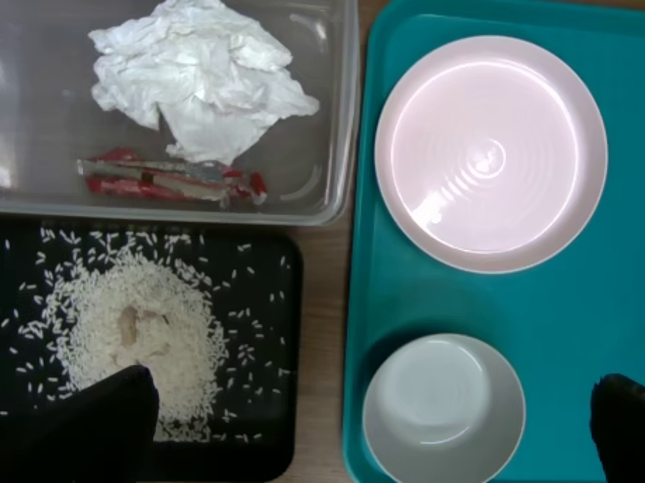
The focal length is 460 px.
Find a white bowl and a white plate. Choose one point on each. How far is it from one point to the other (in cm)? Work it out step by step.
White bowl: pixel (446, 396), depth ≈ 37.6 cm
White plate: pixel (492, 132), depth ≈ 37.7 cm
Difference across the image ≈ 22.1 cm
Depth difference = 37.7 − 37.6 = 0.1 cm
Distance = √(difference across the image² + depth difference²) = √(22.1² + 0.1²) = 22.1 cm
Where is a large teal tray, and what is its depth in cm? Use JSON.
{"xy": [569, 315], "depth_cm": 38.7}
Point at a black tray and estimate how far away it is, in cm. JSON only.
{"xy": [232, 459], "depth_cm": 36.6}
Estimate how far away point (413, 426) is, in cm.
37.3
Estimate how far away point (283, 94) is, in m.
0.349
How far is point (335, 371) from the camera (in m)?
0.373
